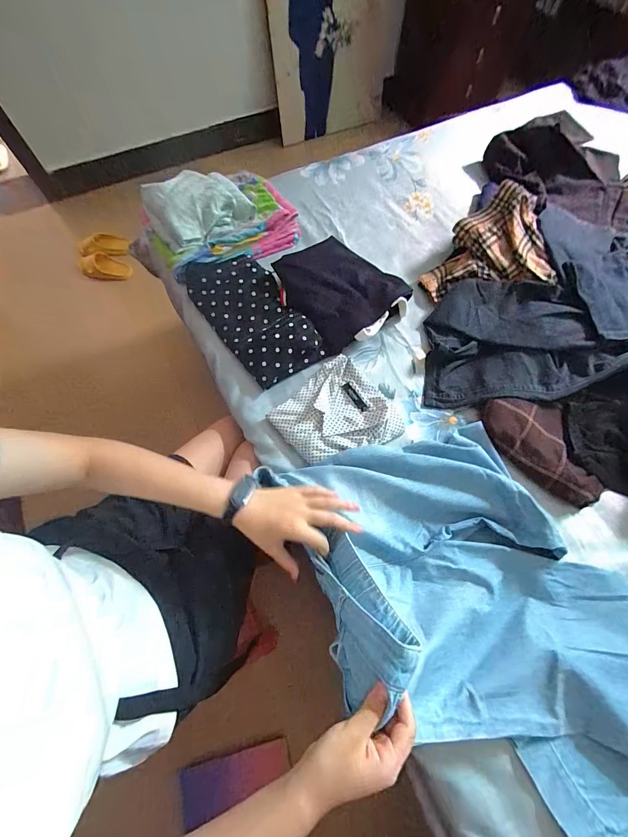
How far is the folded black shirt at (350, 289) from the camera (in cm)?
72.4
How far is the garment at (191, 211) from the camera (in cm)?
77.3
